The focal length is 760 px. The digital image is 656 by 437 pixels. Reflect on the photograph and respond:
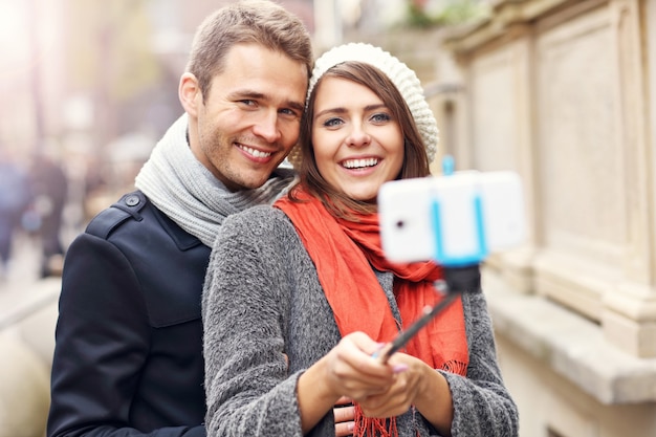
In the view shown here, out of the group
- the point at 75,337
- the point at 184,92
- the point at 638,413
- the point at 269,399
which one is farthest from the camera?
the point at 638,413

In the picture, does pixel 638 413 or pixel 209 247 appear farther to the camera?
pixel 638 413

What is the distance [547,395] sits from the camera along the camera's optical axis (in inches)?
174

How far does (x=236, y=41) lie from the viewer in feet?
7.27

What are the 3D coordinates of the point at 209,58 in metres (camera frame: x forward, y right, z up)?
(2.29, -0.36, 0.49)

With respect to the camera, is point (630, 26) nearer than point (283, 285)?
No

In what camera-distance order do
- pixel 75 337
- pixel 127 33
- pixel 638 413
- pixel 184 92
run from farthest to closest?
pixel 127 33
pixel 638 413
pixel 184 92
pixel 75 337

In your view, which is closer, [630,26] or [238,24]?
[238,24]

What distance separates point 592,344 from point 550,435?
1039 millimetres

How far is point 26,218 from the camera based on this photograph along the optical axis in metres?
13.3

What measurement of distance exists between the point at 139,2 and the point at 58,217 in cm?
1603

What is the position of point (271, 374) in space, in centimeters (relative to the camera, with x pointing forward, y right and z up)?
(176, -13, -36)

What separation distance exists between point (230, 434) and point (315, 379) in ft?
0.86

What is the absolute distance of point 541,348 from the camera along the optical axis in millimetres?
4102

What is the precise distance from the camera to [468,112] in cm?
693

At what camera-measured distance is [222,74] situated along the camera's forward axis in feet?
7.34

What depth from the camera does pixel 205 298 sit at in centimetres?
197

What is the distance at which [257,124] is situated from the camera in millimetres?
2234

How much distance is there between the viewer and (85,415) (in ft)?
6.50

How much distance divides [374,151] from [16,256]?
1510cm

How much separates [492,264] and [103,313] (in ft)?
15.0

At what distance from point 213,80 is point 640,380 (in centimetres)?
231

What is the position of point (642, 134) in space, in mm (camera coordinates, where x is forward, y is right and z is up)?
(3555, 1480, 394)
